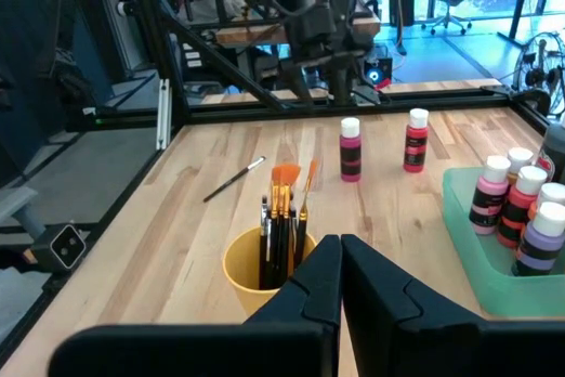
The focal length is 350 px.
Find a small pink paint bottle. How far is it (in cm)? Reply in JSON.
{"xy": [350, 140], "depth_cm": 52.6}
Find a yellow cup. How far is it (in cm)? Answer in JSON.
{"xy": [241, 256], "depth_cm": 32.2}
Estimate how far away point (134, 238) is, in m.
0.485
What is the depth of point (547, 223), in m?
0.319
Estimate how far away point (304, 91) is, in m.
0.537
